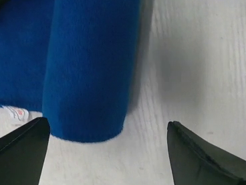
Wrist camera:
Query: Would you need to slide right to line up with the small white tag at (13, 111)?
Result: no
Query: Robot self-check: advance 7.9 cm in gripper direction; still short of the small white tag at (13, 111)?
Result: no
